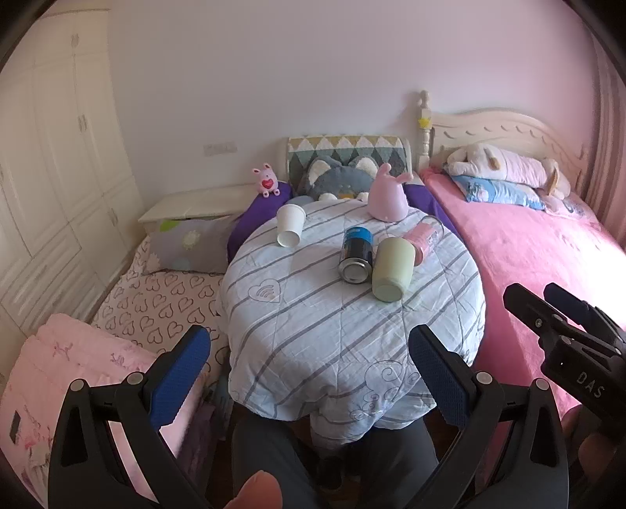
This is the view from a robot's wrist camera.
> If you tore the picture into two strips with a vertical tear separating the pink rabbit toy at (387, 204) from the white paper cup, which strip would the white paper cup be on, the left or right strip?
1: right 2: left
2: left
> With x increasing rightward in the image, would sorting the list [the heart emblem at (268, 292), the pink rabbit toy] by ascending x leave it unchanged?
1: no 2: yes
2: yes
